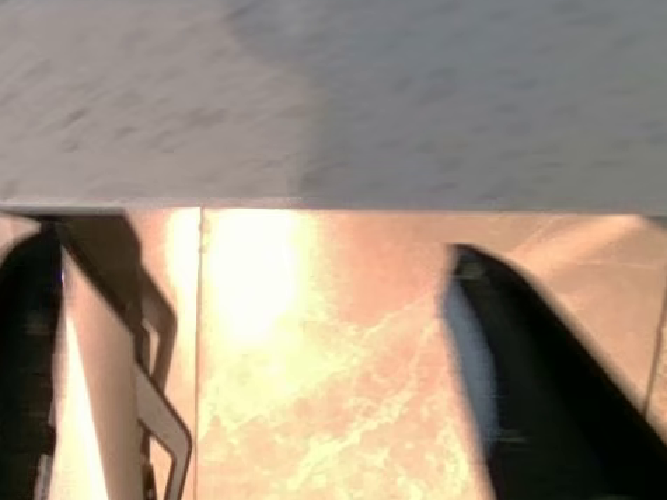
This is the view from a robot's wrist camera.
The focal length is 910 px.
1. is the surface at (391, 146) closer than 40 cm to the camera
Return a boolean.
True
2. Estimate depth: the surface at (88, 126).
19.9 cm
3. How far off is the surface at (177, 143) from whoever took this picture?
20.3 cm
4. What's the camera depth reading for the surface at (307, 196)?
21.2 cm
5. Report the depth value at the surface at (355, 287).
128.2 cm
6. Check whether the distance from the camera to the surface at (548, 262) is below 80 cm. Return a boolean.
False
